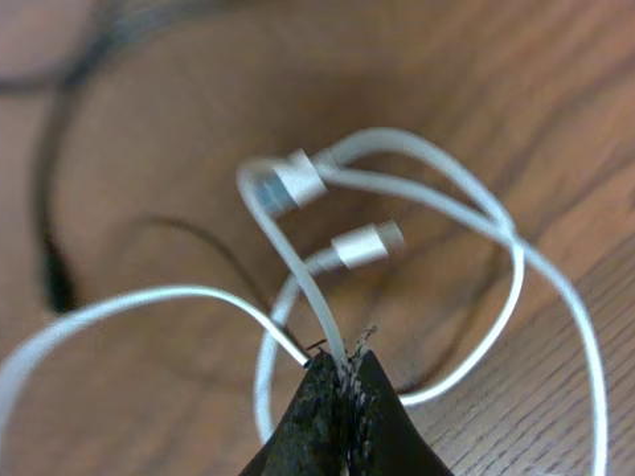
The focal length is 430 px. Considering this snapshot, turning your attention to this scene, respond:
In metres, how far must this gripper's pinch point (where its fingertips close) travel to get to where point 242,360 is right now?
0.077

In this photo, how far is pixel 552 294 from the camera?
0.483ft

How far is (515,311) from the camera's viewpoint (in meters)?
0.148

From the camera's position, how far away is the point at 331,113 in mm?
170

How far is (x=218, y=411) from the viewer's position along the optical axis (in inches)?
6.42

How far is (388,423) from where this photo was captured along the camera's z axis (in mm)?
64

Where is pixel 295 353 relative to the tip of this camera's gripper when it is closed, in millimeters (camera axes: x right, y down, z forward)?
(-12, 9, 66)

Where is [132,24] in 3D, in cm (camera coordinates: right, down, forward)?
(-8.2, -9.5, 19.3)

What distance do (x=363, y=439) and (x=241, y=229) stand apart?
12.0cm

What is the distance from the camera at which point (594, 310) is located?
0.144 meters

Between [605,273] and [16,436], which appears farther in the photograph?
[16,436]

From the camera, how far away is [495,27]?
0.163 meters

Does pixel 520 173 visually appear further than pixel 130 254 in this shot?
No

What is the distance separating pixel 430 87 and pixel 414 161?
30mm

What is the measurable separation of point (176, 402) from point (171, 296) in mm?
40

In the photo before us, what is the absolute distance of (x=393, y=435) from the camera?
6.1cm

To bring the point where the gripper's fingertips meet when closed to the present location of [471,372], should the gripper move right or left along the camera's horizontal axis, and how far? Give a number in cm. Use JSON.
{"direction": "right", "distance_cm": 5.0}

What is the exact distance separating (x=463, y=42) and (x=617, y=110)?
2.44 inches

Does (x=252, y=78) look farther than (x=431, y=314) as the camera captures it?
Yes

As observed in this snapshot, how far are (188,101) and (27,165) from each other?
0.258ft

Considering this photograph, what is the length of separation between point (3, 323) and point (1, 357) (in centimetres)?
1.4

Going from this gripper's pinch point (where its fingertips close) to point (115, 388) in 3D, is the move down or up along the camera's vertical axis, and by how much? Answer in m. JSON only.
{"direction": "down", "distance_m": 0.025}

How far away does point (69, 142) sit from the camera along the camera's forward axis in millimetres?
190

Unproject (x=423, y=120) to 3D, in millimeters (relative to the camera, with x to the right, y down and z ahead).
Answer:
(41, -45, 163)

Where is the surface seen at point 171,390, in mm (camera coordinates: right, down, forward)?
(-56, 59, 168)
